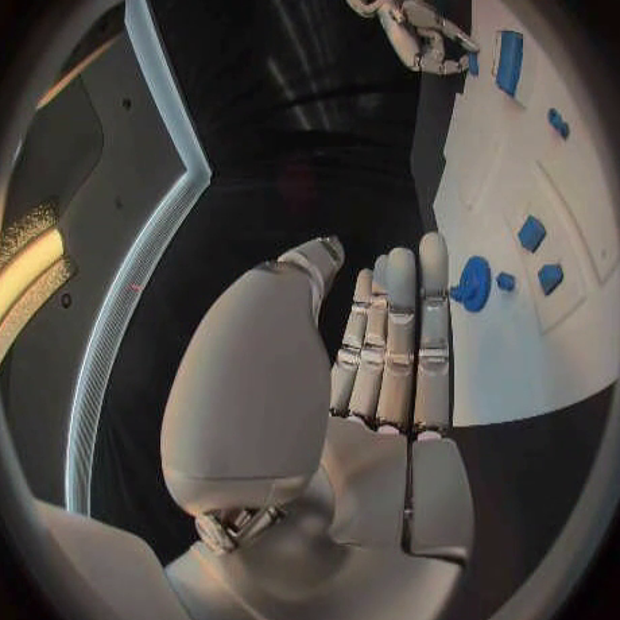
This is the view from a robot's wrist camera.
Looking at this photo, is the surface at <202, 186> or the surface at <245, 135> farther from where the picture was taken?
Answer: The surface at <202, 186>
Guess how far the surface at <278, 197> is from the lens.
Answer: 1060 mm
What's the z-distance of the surface at <270, 213> from the camera?
Answer: 1025 mm
So how far is the surface at <205, 202> from the surface at <278, 197>?
Answer: 688 mm
